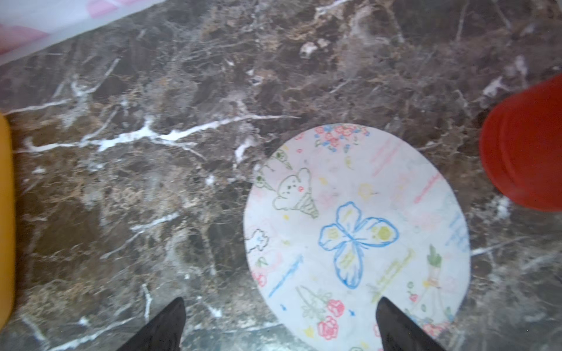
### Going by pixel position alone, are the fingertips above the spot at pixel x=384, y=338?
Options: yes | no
yes

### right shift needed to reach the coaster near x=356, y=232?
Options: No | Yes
Yes

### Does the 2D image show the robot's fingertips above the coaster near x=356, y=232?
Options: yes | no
no

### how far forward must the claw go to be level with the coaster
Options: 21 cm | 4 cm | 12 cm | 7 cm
7 cm

